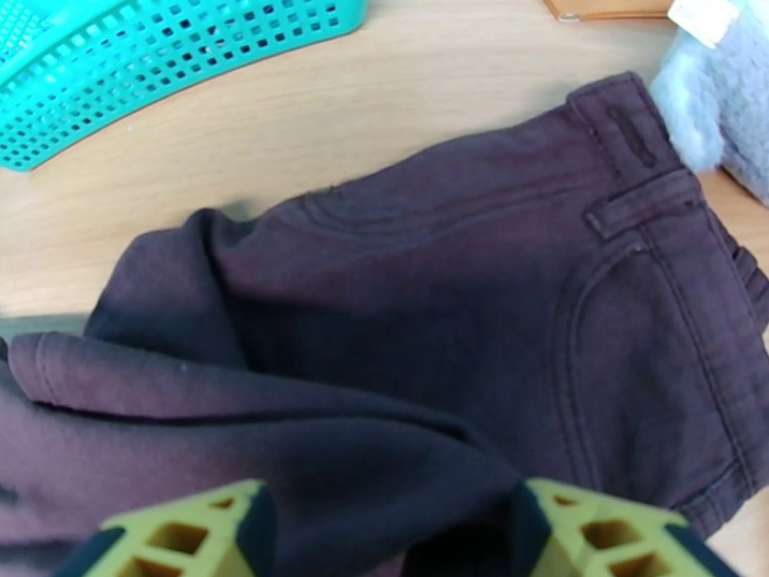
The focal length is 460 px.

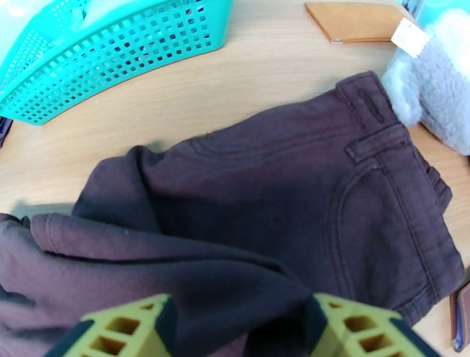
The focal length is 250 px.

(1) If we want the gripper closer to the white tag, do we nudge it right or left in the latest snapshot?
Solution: right
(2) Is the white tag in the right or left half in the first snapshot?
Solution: right
